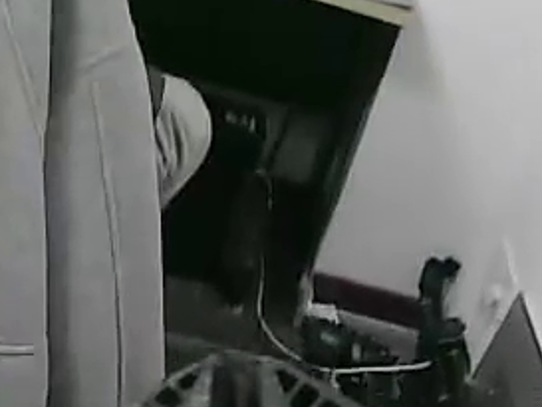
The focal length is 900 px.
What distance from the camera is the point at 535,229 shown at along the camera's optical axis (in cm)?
146.0

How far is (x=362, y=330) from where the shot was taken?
178.5cm

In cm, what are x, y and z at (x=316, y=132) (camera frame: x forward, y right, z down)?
(168.3, 8.6, -13.4)

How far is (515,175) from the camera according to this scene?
1.60 meters

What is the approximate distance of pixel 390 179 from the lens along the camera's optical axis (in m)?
1.80

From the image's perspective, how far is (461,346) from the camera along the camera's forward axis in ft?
5.30

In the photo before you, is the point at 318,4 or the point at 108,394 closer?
the point at 108,394

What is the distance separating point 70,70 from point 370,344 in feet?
4.03

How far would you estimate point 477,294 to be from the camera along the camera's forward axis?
64.60 inches

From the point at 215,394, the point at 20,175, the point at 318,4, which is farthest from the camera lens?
the point at 318,4

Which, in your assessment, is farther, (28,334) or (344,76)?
(344,76)

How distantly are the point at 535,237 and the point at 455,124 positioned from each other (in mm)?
323

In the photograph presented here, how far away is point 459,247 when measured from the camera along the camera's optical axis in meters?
1.76

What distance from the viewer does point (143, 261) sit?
2.182 feet

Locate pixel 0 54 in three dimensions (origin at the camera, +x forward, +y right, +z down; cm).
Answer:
(53.7, -15.8, -8.7)

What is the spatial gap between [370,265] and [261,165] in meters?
0.36

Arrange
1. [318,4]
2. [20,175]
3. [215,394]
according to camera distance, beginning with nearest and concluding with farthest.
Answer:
[215,394], [20,175], [318,4]

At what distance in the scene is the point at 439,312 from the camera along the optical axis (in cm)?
175.3

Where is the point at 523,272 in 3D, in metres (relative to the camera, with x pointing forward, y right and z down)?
(1.461, 0.415, 0.114)

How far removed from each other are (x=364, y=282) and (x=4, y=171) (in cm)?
139.4

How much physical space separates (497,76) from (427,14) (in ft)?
0.58

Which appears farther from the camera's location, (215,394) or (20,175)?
(20,175)

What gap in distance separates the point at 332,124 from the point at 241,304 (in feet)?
1.31
